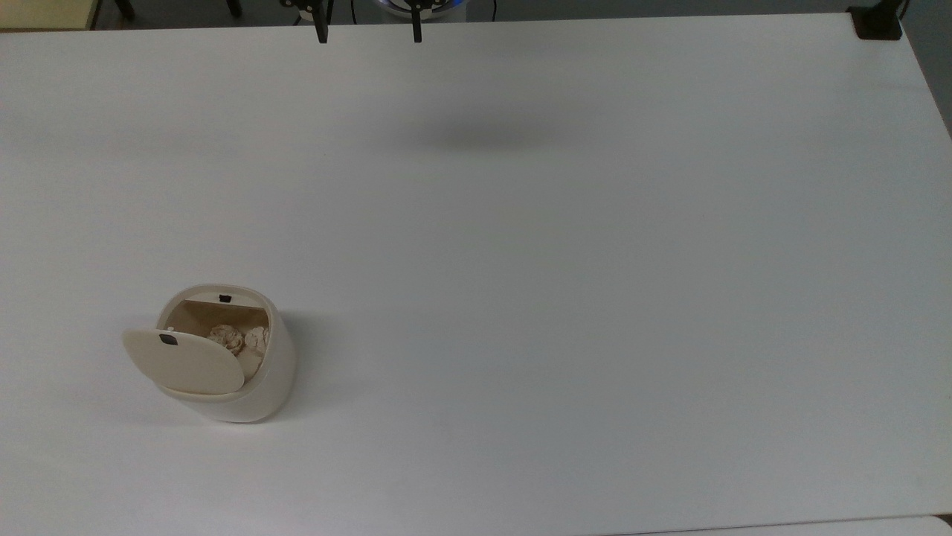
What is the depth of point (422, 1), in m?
0.617
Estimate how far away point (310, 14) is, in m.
0.627
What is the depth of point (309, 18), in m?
0.631
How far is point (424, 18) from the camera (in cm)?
63.4
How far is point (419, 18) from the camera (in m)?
0.634
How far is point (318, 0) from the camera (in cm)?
60.7
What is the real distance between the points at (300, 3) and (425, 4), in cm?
11.5
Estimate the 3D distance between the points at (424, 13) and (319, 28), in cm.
10.2
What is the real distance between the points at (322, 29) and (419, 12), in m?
0.098
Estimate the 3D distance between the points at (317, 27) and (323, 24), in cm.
1.6
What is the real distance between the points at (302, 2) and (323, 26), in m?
0.037
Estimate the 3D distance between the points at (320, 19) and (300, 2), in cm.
2.5
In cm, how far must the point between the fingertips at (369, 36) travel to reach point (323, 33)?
4.5
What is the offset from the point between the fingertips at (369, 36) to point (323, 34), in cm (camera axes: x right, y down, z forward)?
-4.3, 0.2, -1.1
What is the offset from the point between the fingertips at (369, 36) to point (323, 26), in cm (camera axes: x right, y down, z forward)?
-4.3, -0.7, -1.0
